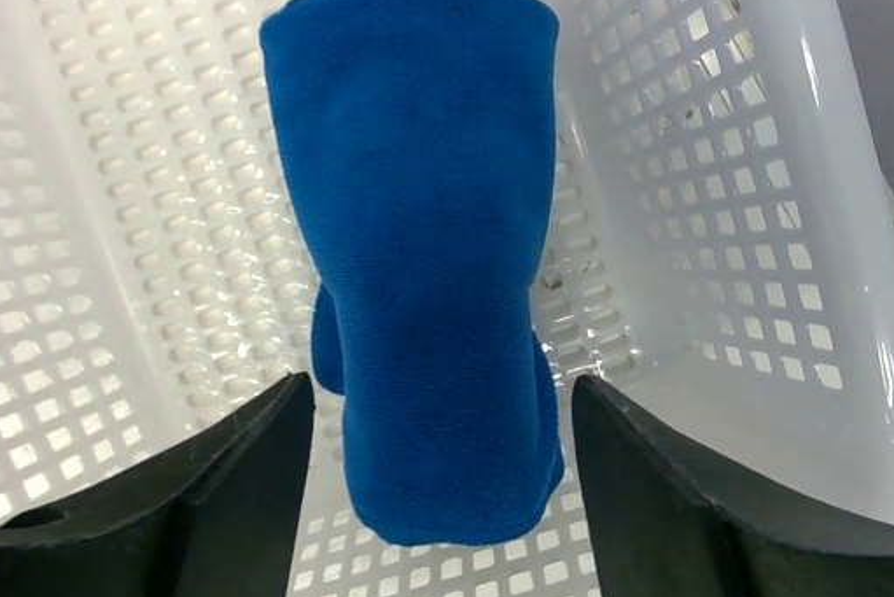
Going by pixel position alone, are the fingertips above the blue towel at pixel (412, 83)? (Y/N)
N.
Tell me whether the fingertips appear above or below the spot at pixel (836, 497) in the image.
Above.
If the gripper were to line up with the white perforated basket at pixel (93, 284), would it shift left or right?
Left.
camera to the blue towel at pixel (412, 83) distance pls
7.3 inches.
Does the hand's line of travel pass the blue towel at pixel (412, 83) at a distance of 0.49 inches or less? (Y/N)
N.
